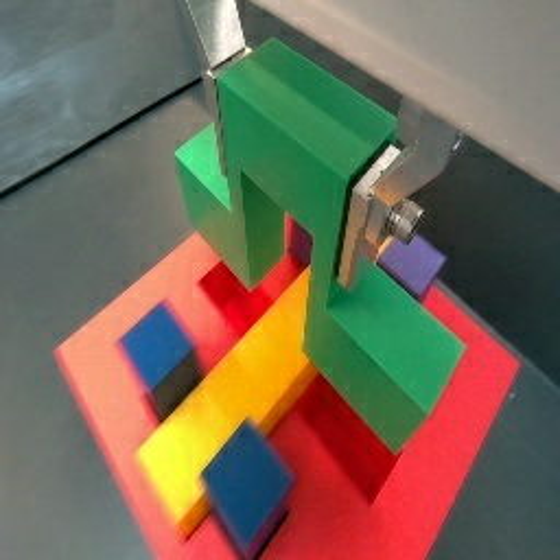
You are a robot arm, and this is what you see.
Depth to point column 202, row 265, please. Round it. 0.27 metres
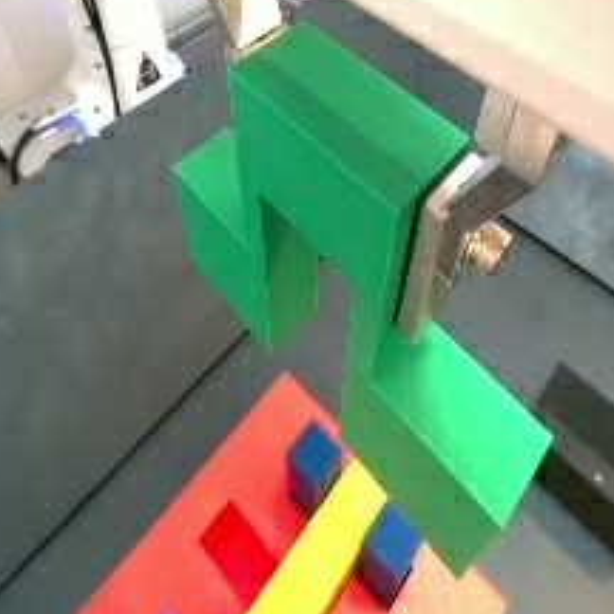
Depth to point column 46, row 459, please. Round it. 0.39 metres
